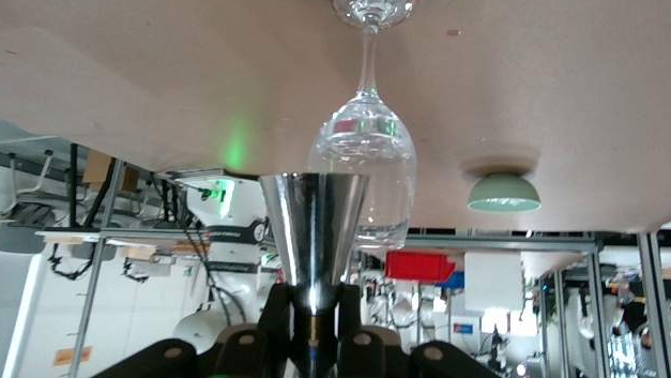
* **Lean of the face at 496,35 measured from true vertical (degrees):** 90
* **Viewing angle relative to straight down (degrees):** 77
